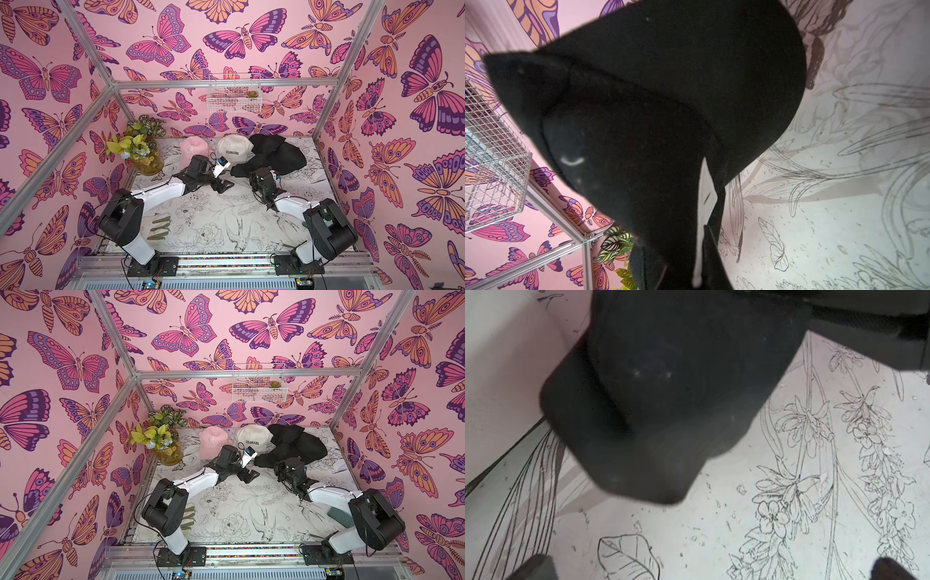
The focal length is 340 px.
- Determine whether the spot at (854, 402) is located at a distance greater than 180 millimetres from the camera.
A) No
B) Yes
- B)
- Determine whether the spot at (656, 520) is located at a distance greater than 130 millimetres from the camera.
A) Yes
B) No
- A)
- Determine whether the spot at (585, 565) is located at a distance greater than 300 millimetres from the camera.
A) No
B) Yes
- A)
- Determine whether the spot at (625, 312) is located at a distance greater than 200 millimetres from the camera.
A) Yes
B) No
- B)
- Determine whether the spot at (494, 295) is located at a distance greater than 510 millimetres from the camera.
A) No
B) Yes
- A)
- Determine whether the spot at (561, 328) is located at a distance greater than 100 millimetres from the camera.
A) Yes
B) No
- A)
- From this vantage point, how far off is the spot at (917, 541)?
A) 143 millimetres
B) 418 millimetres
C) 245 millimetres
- C)
